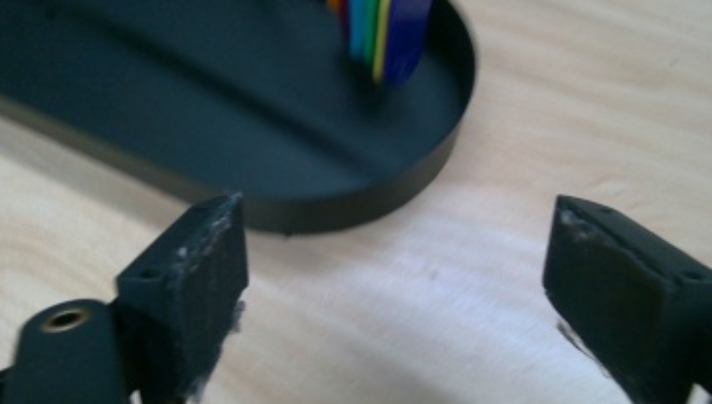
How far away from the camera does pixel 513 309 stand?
0.521ft

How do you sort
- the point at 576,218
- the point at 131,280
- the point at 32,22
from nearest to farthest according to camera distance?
the point at 131,280, the point at 576,218, the point at 32,22

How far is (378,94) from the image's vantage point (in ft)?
0.70

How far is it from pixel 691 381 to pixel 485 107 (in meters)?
0.16

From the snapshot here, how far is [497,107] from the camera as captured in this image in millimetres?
210

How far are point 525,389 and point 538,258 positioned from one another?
0.05 meters

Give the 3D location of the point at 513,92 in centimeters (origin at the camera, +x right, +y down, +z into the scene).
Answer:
(7.9, -5.5, 21.6)

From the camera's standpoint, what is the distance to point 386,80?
19.5 centimetres

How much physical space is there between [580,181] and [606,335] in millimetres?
126

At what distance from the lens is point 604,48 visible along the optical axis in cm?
23.6

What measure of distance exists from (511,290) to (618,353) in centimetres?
8.8

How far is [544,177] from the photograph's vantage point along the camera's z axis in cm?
18.9

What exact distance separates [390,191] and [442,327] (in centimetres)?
5.4

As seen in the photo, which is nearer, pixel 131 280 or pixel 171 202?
pixel 131 280

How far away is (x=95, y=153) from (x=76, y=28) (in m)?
0.10

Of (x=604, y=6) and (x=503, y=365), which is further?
(x=604, y=6)

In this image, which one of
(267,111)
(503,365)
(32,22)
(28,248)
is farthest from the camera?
(32,22)

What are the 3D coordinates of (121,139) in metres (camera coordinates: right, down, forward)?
(-0.107, -0.028, 0.197)

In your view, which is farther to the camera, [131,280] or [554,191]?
[554,191]

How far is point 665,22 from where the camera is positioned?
249 mm

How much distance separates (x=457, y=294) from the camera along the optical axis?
0.531 feet

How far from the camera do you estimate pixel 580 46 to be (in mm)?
237

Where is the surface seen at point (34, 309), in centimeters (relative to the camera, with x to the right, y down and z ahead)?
(-11.8, 4.0, 15.8)
